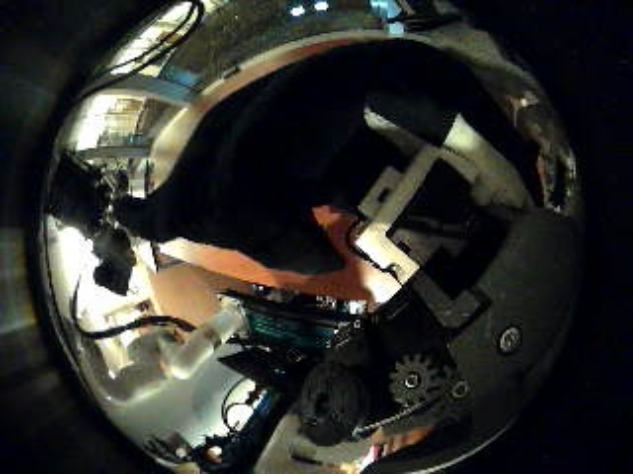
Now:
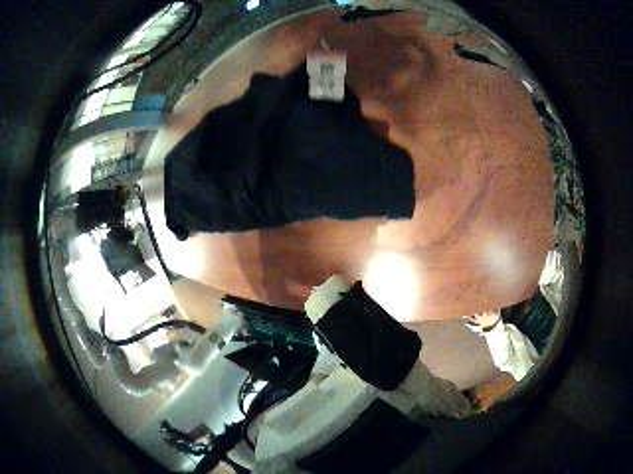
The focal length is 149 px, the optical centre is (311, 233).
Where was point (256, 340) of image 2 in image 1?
[252, 345]
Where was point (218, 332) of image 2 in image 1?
[215, 330]
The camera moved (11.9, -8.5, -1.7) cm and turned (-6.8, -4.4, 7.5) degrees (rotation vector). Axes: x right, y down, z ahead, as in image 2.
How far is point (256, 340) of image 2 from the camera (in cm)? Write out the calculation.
In image 1: (252, 345)
Lens distortion: too large to triangulate
Estimated depth ≈ 58.2 cm
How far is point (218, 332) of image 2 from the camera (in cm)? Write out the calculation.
In image 1: (215, 330)
Lens distortion: too large to triangulate
Estimated depth ≈ 44.9 cm
